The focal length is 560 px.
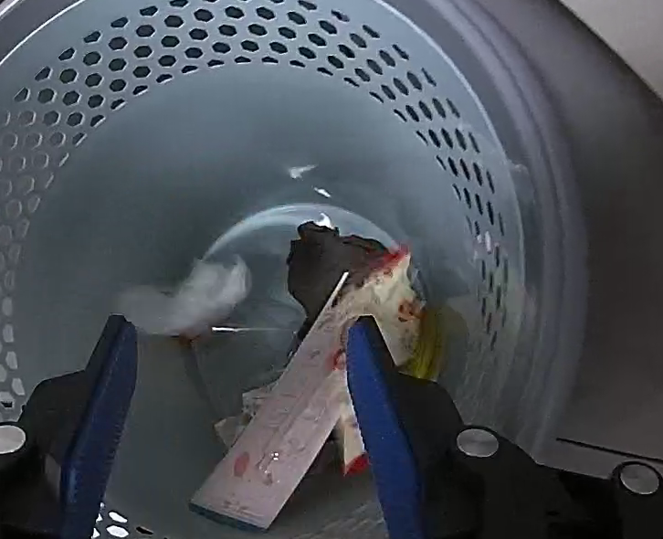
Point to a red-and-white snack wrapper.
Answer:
(387, 304)

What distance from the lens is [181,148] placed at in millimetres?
312

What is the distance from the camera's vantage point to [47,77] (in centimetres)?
21.9

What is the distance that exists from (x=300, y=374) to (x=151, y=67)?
0.181 metres

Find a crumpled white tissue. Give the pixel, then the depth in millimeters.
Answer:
[199,290], 377 millimeters

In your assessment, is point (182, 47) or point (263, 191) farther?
point (263, 191)

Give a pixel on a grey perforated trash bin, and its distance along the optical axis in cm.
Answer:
(19,128), 22.6 cm

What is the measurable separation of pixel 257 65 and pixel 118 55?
0.066 metres

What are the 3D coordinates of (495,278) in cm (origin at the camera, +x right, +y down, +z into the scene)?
(5.5, 0.4, 18.4)

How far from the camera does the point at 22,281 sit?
0.262m

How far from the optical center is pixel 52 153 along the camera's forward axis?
0.829 feet

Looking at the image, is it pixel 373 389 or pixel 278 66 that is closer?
pixel 373 389

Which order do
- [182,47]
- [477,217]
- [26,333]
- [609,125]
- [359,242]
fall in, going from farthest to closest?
[359,242] → [26,333] → [182,47] → [477,217] → [609,125]

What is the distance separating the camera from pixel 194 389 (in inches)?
14.64

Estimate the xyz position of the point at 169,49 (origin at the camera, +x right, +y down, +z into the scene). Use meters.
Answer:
(-0.073, -0.101, 0.238)

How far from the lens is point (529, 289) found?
0.142 meters

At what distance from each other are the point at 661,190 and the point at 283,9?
15.5cm

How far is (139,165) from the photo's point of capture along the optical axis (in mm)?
305

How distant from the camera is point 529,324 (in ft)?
0.455

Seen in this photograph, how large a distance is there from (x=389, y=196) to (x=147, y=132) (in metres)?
0.142
